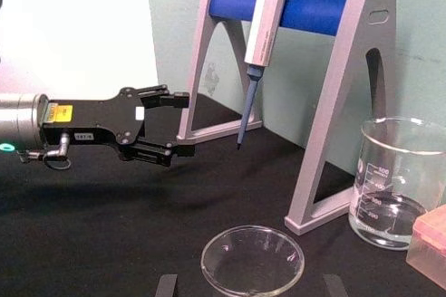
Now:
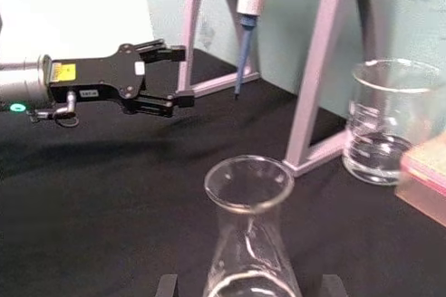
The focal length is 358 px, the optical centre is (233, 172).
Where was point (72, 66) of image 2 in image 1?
[69, 107]
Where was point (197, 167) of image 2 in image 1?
[194, 218]
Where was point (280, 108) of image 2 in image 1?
[283, 159]
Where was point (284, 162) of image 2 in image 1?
[287, 219]
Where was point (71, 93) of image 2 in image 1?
[64, 136]
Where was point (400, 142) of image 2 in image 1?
[409, 203]
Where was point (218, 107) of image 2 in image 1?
[218, 154]
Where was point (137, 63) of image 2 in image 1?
[137, 108]
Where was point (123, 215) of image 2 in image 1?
[109, 270]
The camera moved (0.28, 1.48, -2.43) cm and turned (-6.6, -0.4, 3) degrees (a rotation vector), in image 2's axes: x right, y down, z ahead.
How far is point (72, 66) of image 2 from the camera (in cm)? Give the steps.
Match in image 1: (69, 107)
Lens distortion: small
Corrected for the turn = (69, 107) rotated by (6.6, 0.4, -3) degrees = (63, 73)
Shift in x = 63 - 72 = -9 px, too small to triangulate
Depth by eye ≈ 37.5 cm
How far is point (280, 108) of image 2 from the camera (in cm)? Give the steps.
Match in image 1: (283, 159)
Lens distortion: small
Corrected for the turn = (283, 159) rotated by (6.6, 0.4, -3) degrees = (284, 115)
Shift in y = 115 - 108 = 7 px, too small to triangulate
Depth by eye ≈ 57.2 cm
